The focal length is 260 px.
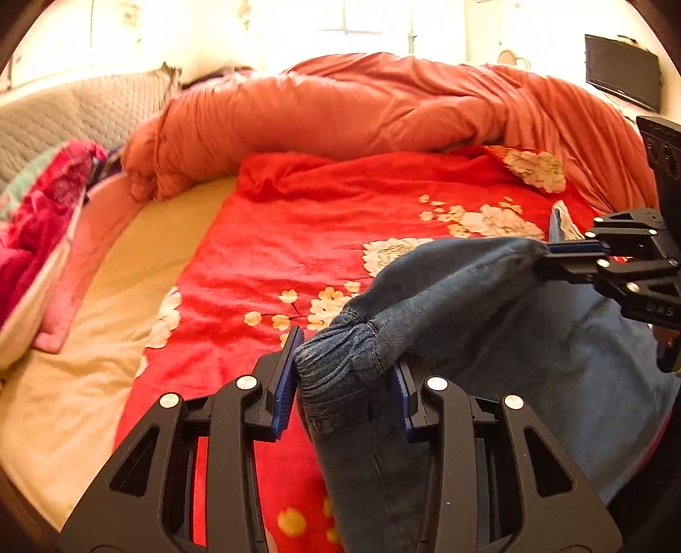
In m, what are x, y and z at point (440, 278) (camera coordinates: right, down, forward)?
(0.048, 0.003, 0.119)

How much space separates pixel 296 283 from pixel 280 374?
0.643 feet

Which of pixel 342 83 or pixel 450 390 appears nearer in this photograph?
pixel 450 390

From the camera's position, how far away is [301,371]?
0.319 feet

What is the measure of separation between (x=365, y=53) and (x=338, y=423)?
2.604 feet

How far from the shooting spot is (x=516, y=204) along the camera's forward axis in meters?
0.409

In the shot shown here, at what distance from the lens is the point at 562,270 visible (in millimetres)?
119

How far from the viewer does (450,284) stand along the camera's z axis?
10.9 cm

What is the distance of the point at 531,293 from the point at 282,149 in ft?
1.691

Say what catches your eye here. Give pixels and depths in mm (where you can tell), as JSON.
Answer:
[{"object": "black screen", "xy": [622, 72]}, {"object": "cream sheet", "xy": [98, 340]}, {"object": "rolled orange quilt", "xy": [341, 106], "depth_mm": 459}, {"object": "red flowered blanket", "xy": [323, 238], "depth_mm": 348}]

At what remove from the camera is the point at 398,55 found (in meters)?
0.528

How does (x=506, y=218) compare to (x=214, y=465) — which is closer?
(x=214, y=465)

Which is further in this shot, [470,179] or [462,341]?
[470,179]

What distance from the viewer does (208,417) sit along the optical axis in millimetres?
64

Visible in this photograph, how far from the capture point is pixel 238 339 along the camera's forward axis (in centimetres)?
22.7

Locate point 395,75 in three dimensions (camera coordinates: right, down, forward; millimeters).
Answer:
(142, -500, 522)

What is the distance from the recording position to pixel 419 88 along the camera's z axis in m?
0.518

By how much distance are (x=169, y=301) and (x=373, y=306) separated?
0.252m
